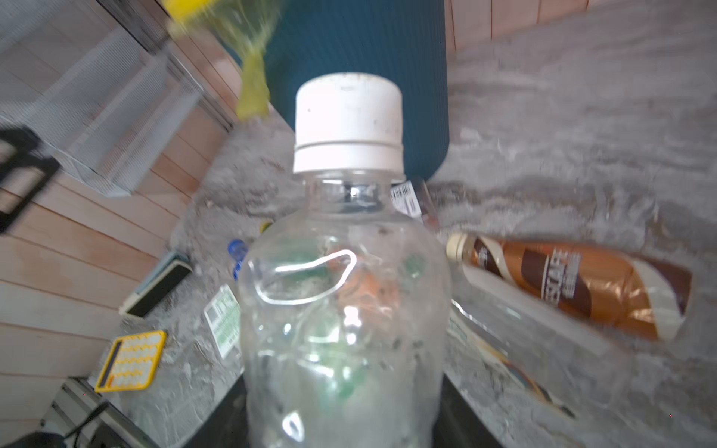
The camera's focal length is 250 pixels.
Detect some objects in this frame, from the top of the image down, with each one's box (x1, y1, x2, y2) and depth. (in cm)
blue plastic object: [265, 0, 449, 179], 22.0 cm
white wire rack: [14, 29, 141, 149], 52.4 cm
white wire rack: [64, 55, 167, 169], 51.5 cm
white wire rack: [55, 79, 201, 197], 51.3 cm
brown Nescafe bottle: [447, 233, 692, 341], 19.3 cm
green white card: [204, 284, 241, 359], 37.1 cm
yellow calculator: [95, 330, 167, 393], 45.5 cm

